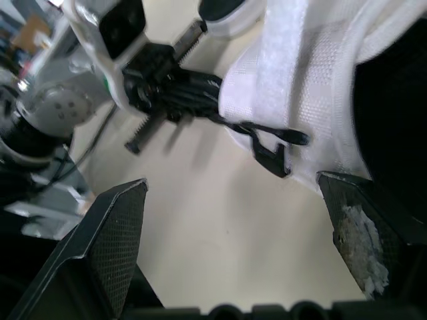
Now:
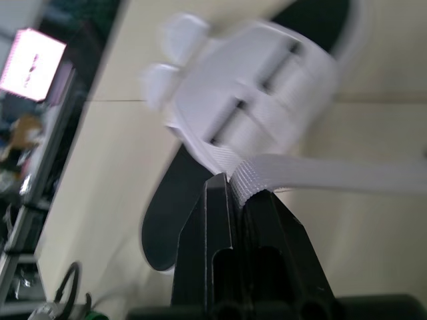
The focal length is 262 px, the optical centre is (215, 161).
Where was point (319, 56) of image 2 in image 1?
out of view
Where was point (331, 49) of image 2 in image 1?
out of view
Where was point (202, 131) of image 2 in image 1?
out of view
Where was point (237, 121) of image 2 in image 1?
out of view
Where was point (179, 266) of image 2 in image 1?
on the gripper
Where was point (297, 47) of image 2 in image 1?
out of view
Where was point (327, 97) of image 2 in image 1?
out of view
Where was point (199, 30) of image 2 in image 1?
out of view
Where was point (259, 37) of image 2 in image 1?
out of view
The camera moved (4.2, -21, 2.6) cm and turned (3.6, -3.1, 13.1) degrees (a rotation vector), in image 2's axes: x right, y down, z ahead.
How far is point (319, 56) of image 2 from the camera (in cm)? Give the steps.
Match in image 1: out of view, so can't triangulate
Depth ~ 15.3 cm
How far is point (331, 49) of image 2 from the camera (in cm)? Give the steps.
Match in image 1: out of view, so can't triangulate
Depth ~ 15.5 cm
